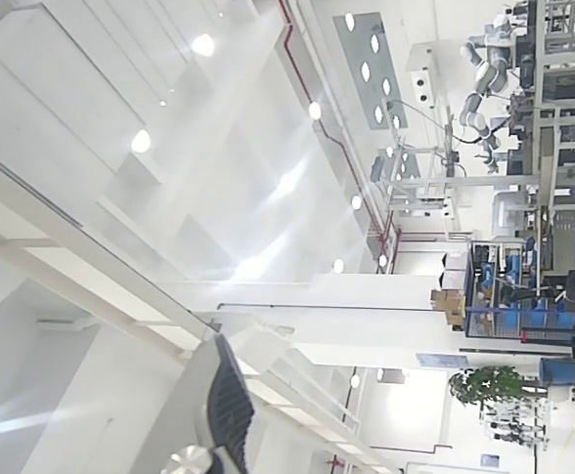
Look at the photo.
Q1. please estimate depth for point column 368, row 308
Give it in feet.
A1. 23

Q2. Depth to point column 369, row 21, please. Give it in feet.
A2. 38

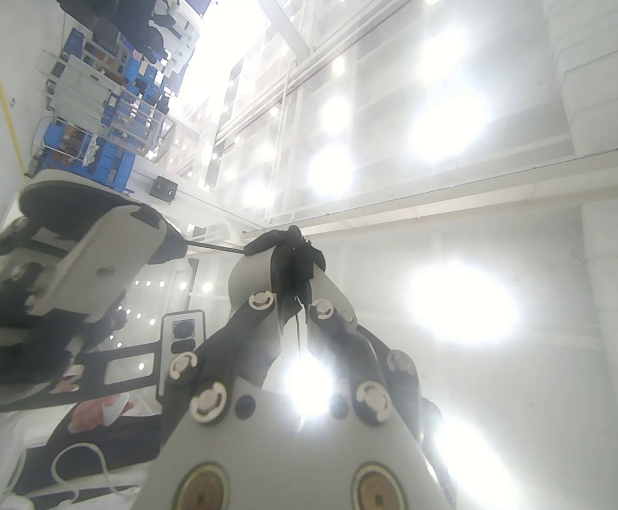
Q3. please estimate depth for point column 309, row 148
Give it in feet.
A3. 26

Q4. Depth to point column 259, row 206, please. Give it in feet.
A4. 30

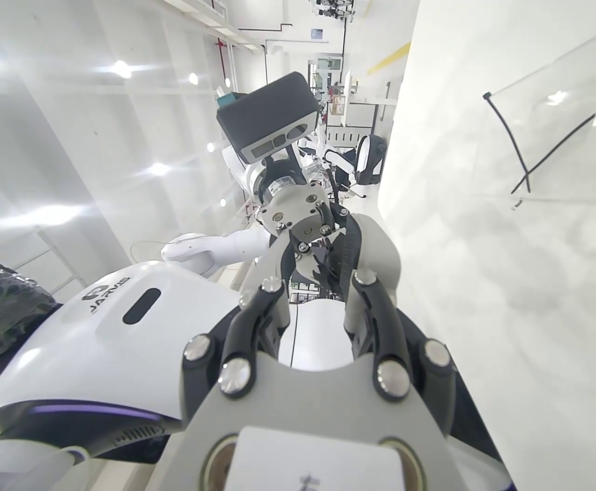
Q5. please estimate depth for point column 111, row 170
Give it in feet.
A5. 20

Q6. Depth to point column 217, row 210, please. Give it in feet.
A6. 33

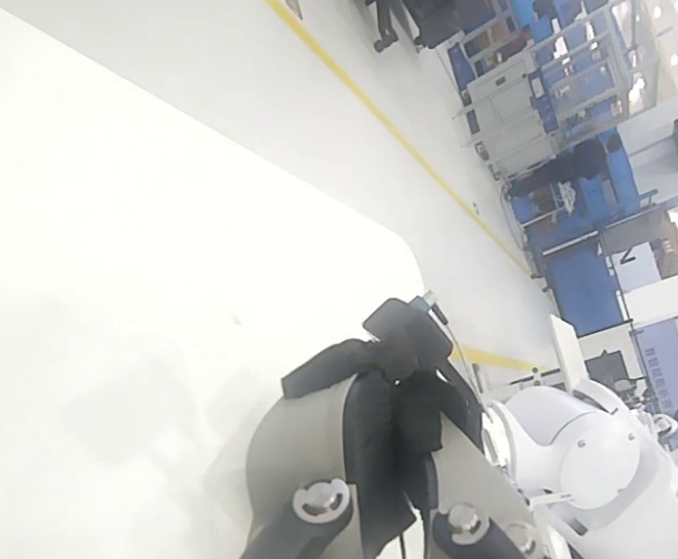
Q7. please estimate depth for point column 655, row 541
Give it in feet.
A7. 1

Q8. Depth to point column 380, row 298, please. Give it in feet.
A8. 2

